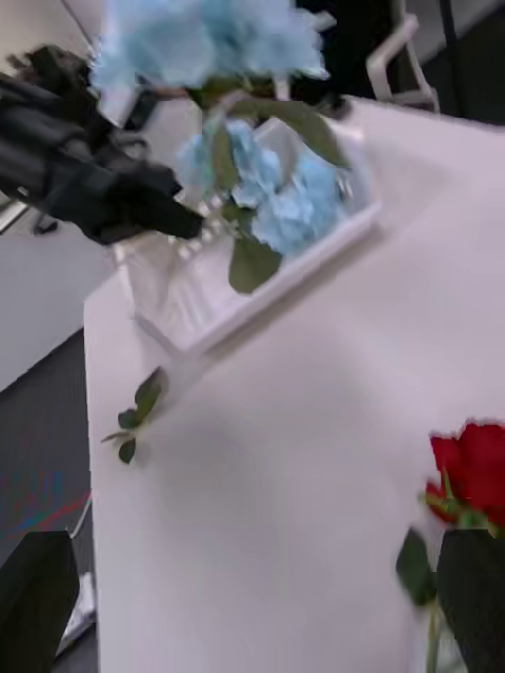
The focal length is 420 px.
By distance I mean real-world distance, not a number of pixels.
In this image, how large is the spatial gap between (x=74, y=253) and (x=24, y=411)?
965 mm

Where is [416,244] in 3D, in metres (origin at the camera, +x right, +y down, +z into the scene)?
(0.207, -0.115, 0.505)

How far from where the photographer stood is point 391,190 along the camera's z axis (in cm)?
59.3

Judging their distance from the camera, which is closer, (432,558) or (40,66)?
(432,558)

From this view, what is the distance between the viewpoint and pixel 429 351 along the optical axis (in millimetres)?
409

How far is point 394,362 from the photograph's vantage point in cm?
42.3

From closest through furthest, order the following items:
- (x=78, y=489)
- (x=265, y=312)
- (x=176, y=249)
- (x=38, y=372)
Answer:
(x=265, y=312)
(x=176, y=249)
(x=78, y=489)
(x=38, y=372)

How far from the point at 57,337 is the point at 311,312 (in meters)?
2.42

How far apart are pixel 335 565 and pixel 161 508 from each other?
213 mm

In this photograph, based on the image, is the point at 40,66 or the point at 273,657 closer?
the point at 273,657

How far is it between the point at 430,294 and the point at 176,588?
399mm

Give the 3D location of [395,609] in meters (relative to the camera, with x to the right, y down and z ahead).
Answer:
(0.108, 0.198, 0.298)

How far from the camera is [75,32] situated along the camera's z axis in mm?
1643

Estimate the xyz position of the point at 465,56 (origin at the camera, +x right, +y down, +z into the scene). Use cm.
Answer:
(113.1, -146.1, 211.8)

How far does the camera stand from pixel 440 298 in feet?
1.44

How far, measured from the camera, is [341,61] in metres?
1.04

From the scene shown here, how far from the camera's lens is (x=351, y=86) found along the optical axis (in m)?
1.07

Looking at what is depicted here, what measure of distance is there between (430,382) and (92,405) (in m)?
0.51

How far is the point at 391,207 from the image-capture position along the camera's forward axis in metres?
0.57

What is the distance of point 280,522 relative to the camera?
38.4cm

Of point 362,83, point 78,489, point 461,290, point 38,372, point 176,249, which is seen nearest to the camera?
point 461,290

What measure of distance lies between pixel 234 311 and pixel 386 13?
3.344 feet

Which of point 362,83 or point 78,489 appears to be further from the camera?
point 78,489
